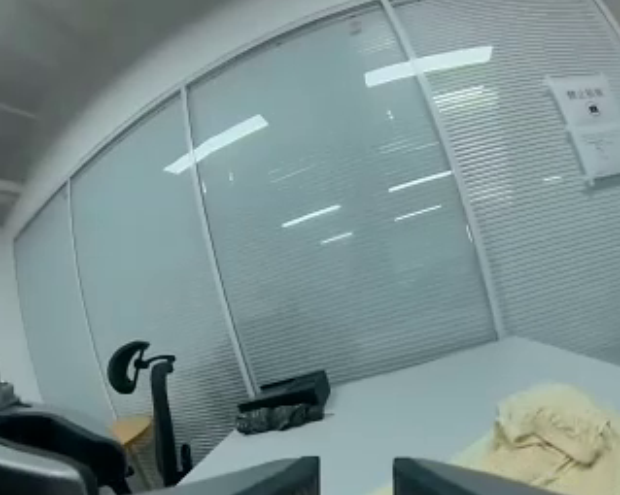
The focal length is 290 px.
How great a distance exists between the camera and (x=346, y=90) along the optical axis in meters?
1.225

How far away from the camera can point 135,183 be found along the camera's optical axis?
61.34 inches

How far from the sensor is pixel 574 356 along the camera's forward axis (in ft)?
1.671

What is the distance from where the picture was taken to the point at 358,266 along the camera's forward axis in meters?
1.120

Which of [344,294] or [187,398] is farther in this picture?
[187,398]

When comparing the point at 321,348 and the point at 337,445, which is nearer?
the point at 337,445

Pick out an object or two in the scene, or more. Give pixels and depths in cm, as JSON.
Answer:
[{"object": "pants", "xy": [556, 441], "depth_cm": 23.7}]

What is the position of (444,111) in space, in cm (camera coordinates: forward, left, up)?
(108.7, -51.2, 56.7)

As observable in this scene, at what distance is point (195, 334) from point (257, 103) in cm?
110.1

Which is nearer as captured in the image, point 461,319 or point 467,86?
point 461,319

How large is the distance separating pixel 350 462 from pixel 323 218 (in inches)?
35.75

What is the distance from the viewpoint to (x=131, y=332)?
1474mm

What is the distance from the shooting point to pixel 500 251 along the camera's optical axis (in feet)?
3.144

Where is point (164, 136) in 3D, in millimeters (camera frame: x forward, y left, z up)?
(1524, 770, 597)

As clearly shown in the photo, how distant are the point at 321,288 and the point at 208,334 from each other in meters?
0.584

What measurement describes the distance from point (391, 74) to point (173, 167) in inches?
43.17

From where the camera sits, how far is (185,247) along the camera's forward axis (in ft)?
4.566

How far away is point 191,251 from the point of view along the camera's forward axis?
1.378 meters
